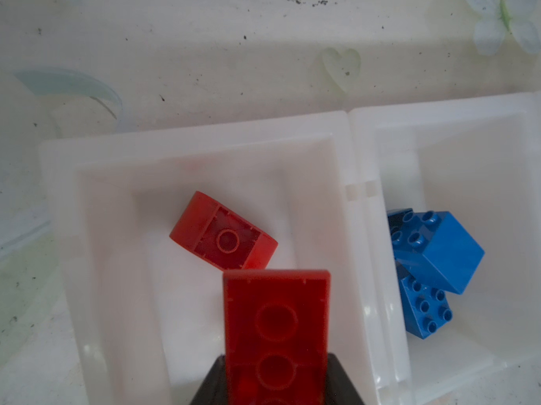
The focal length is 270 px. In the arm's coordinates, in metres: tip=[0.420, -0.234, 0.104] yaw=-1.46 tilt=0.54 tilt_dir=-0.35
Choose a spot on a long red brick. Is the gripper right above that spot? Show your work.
Long red brick: pixel (275, 305)
Spot straight below the gripper: (278, 371)
Error right in the picture ≈ -0.006 m
Error up in the picture ≈ 0.028 m
Picture right, in the arm's axes = (cos(yaw), sin(yaw)) = (cos(-1.46), sin(-1.46)) = (0.111, -0.994)
Picture up, in the arm's axes = (-sin(yaw), cos(yaw)) = (0.994, 0.111)
Move = error right × picture right + error up × picture up = -0.006 × (0.111, -0.994) + 0.028 × (0.994, 0.111) = (0.027, 0.009) m
Target = tip + move = (0.420, -0.234) + (0.027, 0.009) = (0.447, -0.225) m
Distance to move = √(0.027² + 0.009²) = 0.028 m
Lined up (within 0.02 m)? 0.028 ≥ 0.02, so no
